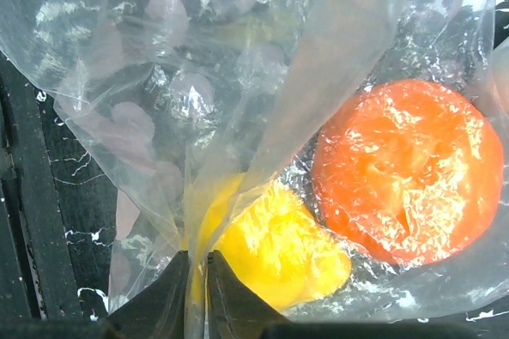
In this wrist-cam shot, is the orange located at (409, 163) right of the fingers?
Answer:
yes
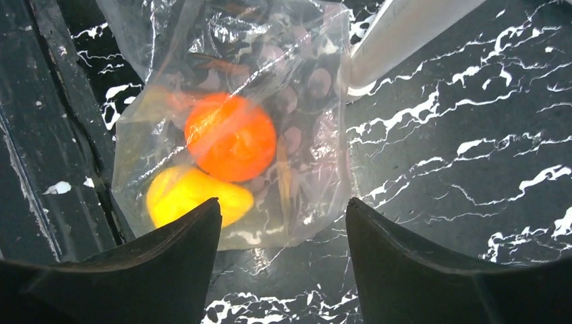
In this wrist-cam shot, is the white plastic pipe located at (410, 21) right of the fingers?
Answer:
yes
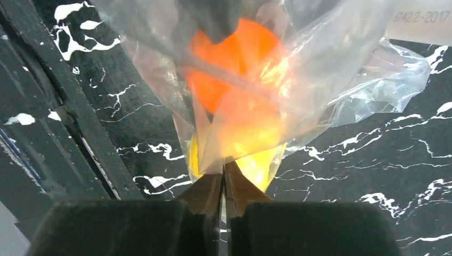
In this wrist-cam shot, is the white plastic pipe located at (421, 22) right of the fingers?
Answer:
yes
